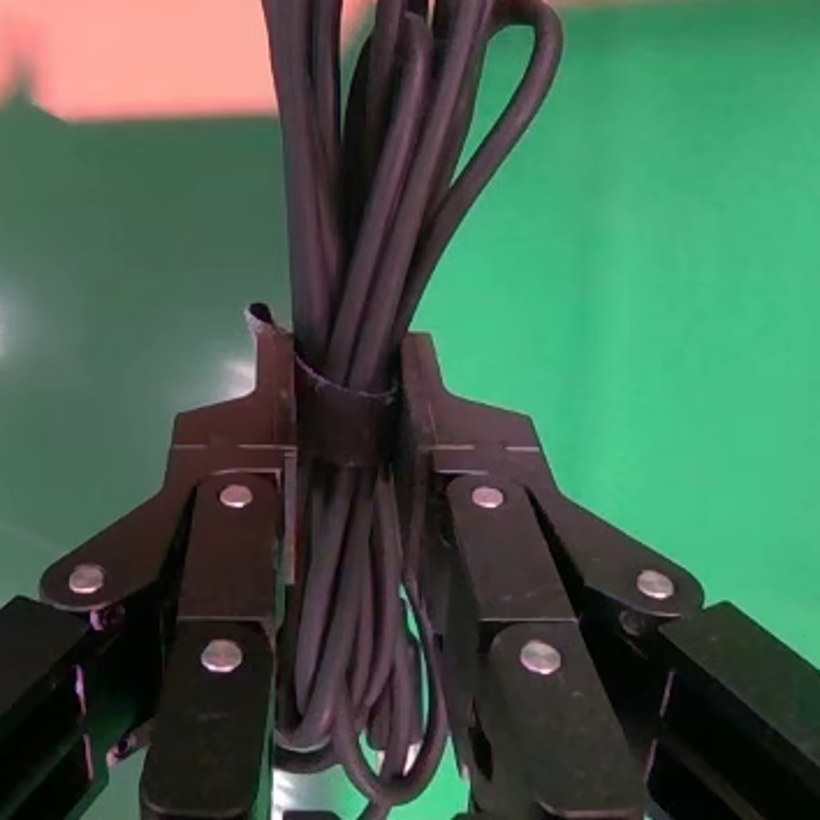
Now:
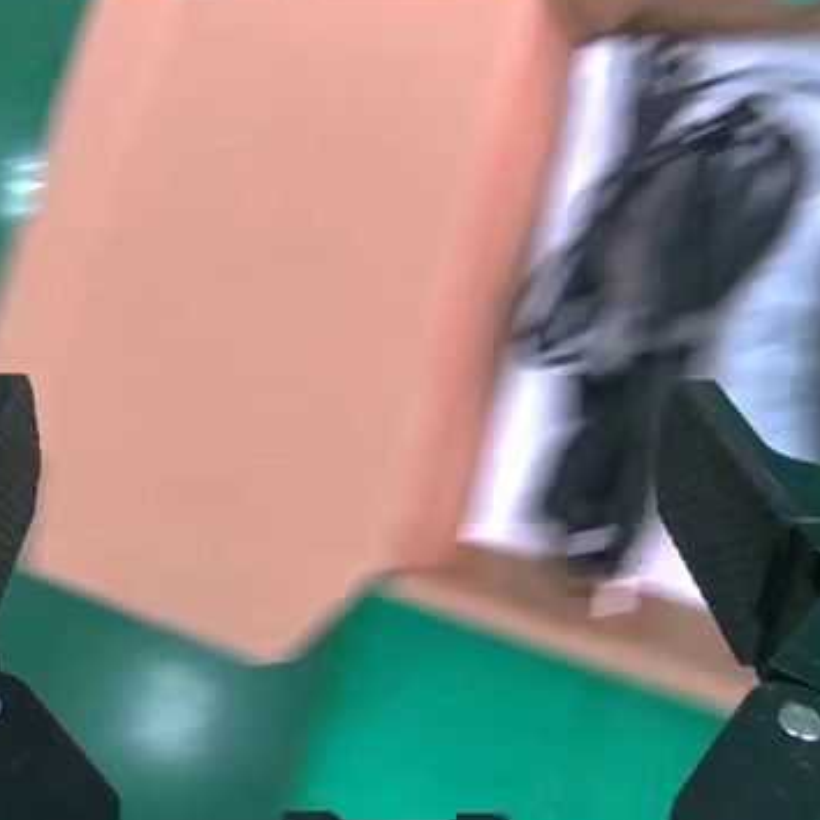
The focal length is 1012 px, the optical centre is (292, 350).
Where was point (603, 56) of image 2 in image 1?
out of view
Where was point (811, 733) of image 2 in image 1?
on the gripper
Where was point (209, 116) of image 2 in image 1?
out of view
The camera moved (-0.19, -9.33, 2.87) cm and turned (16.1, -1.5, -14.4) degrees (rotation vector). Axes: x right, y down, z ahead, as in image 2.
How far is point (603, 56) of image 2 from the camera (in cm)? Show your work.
In image 1: out of view, so can't triangulate
Depth by eye ≈ 39.6 cm
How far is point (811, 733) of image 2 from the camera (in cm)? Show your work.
In image 1: it moves with the camera, so can't triangulate
Depth by eye ≈ 8.5 cm
